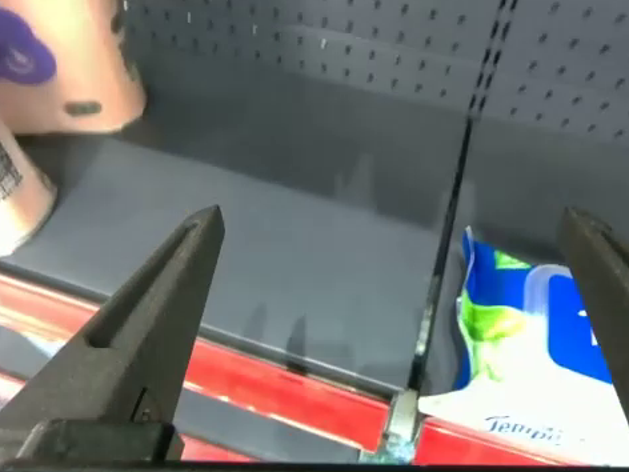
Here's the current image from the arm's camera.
What depth would a depth sensor at the camera report for point 199,136? (in mm)
=> 397 millimeters
What's the z-distance of point 171,58 from the camera? (in mm)
=> 473 millimeters
What is the Euclidean distance between point 276,190 and point 199,136? (in mm)
=> 97 millimeters
So how far is point 171,58 from point 369,230? (in mm)
=> 302 millimeters
How far off is point 369,230 from whoever took this picture? (in mm)
=> 330 millimeters
Find the distance between point 73,423 and point 501,222. (in mm)
=> 327 millimeters
Determine whether point 276,190 is positioned at a distance of less than 160 millimeters from the camera. Reply YES or NO.
=> NO
